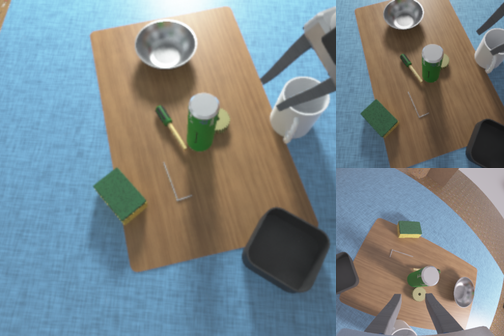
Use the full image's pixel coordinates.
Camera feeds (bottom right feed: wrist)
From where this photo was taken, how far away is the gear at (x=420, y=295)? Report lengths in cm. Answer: 35.3 centimetres
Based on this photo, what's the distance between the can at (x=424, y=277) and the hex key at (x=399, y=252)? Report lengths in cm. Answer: 17.1 centimetres
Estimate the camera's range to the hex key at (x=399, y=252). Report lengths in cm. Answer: 39.0 centimetres
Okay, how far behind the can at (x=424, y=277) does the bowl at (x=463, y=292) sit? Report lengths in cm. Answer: 19.7 centimetres
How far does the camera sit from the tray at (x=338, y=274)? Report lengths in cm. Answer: 27.6 centimetres
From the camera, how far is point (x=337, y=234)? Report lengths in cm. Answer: 31.6 centimetres
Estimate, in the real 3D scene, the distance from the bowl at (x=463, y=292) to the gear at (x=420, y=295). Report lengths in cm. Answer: 23.4 centimetres
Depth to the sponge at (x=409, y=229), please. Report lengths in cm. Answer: 39.7 centimetres
